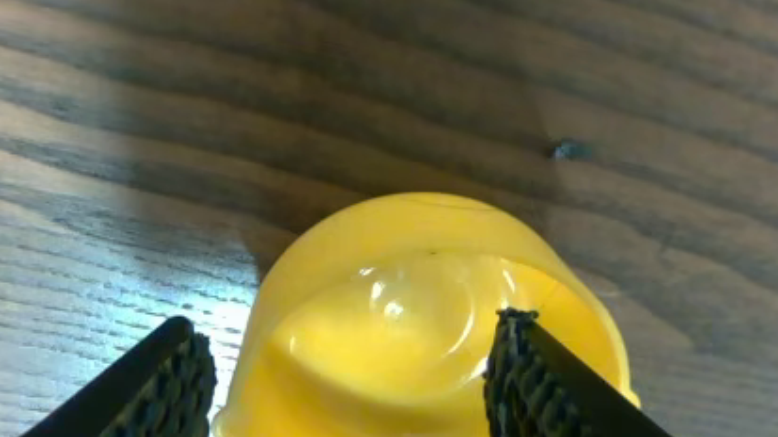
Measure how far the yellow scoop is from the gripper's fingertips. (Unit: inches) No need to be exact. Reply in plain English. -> About 1 inch from the yellow scoop.
